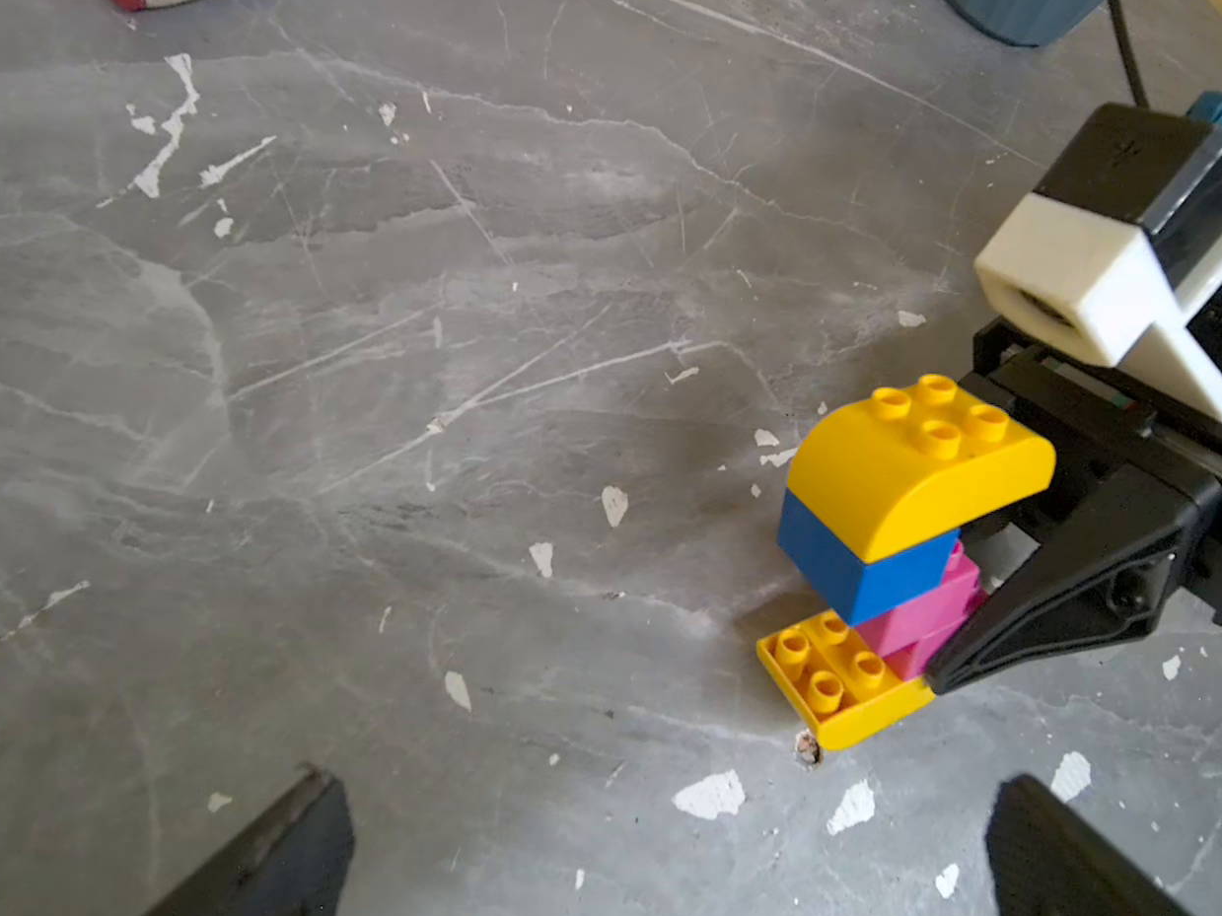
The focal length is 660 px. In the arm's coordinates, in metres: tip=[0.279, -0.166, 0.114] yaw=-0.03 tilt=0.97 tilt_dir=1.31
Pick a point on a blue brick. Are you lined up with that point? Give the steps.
Blue brick: pixel (861, 589)
Spot straight below the gripper: (541, 798)
Error right in the picture ≈ 0.063 m
Error up in the picture ≈ 0.043 m
Picture right, in the arm's axes = (cos(yaw), sin(yaw)) = (cos(-0.03), sin(-0.03)) = (1.000, -0.030)
Picture up, in the arm's axes = (-sin(yaw), cos(yaw)) = (0.030, 1.000)
Move = error right × picture right + error up × picture up = 0.063 × (1.000, -0.030) + 0.043 × (0.030, 1.000) = (0.064, 0.041) m
Target = tip + move = (0.279, -0.166) + (0.064, 0.041) = (0.343, -0.125) m
Distance to move = √(0.064² + 0.041²) = 0.076 m
Lined up (within 0.02 m)? 0.076 ≥ 0.02, so no
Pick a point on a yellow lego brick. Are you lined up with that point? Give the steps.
Yellow lego brick: pixel (913, 461)
Spot straight below the gripper: (541, 798)
Error right in the picture ≈ 0.069 m
Error up in the picture ≈ 0.068 m
Picture right, in the arm's axes = (cos(yaw), sin(yaw)) = (cos(-0.03), sin(-0.03)) = (1.000, -0.030)
Picture up, in the arm's axes = (-sin(yaw), cos(yaw)) = (0.030, 1.000)
Move = error right × picture right + error up × picture up = 0.069 × (1.000, -0.030) + 0.068 × (0.030, 1.000) = (0.071, 0.066) m
Target = tip + move = (0.279, -0.166) + (0.071, 0.066) = (0.350, -0.100) m
Distance to move = √(0.071² + 0.066²) = 0.097 m
Lined up (within 0.02 m)? 0.097 ≥ 0.02, so no
